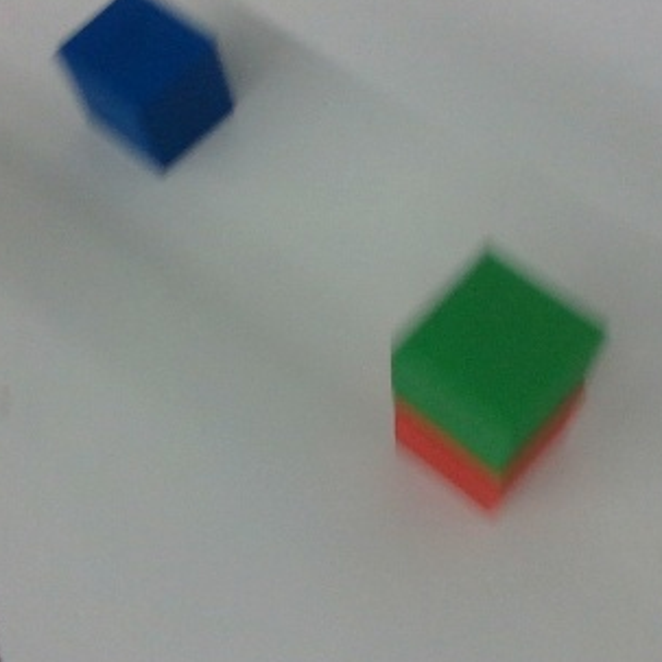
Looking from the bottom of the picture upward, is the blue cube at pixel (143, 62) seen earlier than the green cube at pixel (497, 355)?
no
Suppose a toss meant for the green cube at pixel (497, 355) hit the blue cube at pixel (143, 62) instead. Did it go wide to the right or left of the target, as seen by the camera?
left
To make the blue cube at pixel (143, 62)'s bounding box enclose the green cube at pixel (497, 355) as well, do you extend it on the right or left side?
right
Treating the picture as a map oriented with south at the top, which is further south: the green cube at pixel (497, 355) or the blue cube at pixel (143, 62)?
the blue cube
